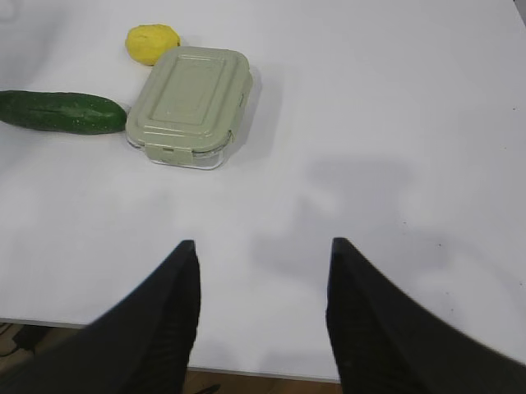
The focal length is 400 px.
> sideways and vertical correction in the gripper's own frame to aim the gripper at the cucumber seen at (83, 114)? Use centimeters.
18.4 cm left and 4.1 cm down.
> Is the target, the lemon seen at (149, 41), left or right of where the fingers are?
Left.
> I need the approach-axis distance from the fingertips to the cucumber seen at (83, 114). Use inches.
13.0 in.
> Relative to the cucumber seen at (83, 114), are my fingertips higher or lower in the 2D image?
Lower.
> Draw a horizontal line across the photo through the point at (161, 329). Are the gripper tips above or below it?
Above.
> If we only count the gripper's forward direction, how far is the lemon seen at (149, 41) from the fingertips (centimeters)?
42.6 cm.
